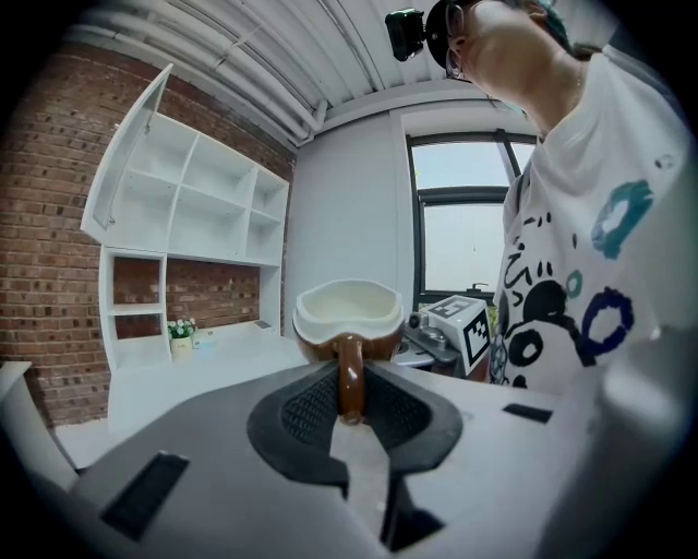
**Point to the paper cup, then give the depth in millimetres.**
not in view

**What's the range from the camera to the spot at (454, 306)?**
around 191 mm

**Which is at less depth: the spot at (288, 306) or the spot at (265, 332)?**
the spot at (265, 332)

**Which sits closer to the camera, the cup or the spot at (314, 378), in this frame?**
the spot at (314, 378)

